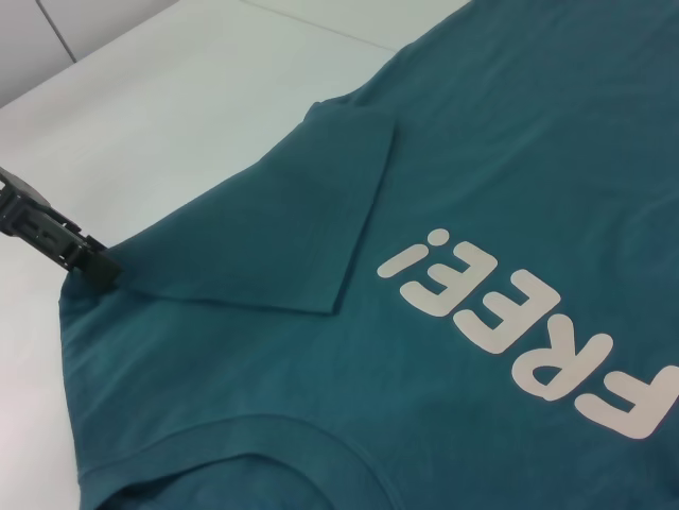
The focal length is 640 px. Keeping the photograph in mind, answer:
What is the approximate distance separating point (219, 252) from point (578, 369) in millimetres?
239

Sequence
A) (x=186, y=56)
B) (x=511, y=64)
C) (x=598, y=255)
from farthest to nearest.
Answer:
(x=186, y=56) → (x=511, y=64) → (x=598, y=255)

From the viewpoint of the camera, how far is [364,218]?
1.383 ft

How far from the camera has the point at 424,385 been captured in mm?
330

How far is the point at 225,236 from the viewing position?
0.443 metres

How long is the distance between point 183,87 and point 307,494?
44.1cm

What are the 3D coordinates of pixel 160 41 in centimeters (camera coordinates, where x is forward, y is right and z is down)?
(70.6, -20.2, -23.4)

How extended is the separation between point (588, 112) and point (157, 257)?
12.10 inches

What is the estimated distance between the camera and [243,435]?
0.338 meters

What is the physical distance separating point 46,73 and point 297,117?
37.1 centimetres

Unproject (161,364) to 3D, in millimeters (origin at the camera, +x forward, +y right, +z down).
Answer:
(385, -110, 64)

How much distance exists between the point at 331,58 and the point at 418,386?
0.359 metres

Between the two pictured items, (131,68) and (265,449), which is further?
(131,68)

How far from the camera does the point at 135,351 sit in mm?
398

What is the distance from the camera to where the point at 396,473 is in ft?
0.995

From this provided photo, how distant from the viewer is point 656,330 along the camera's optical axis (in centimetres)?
31.6

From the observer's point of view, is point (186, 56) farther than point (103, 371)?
Yes

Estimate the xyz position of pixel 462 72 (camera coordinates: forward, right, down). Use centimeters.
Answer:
(50.1, 9.0, -14.3)

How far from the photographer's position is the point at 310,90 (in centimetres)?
56.0

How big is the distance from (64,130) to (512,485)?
0.533m

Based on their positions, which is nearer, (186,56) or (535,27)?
(535,27)

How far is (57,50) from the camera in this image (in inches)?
28.88

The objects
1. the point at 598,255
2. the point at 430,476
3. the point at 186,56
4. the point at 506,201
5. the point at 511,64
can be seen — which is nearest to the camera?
the point at 430,476
